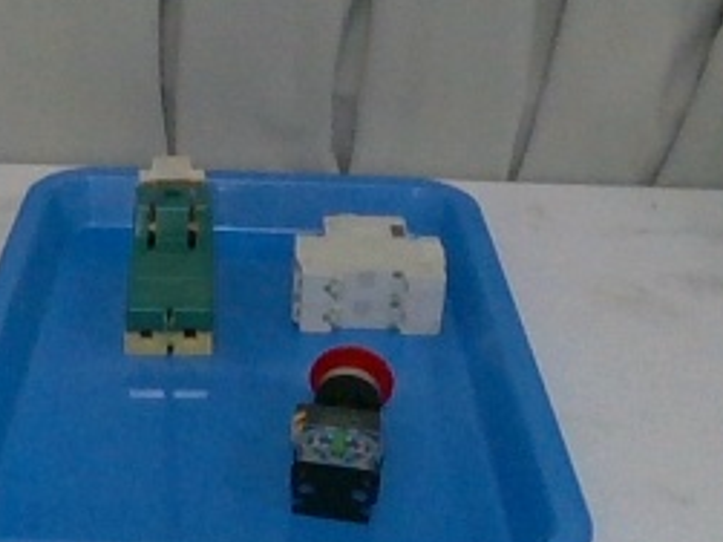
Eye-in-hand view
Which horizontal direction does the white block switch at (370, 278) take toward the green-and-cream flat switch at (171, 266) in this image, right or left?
left
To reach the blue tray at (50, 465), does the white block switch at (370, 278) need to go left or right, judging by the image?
left
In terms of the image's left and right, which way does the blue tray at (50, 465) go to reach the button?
right
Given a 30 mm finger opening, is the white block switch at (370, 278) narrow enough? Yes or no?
no
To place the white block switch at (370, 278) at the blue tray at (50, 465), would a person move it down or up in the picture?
down
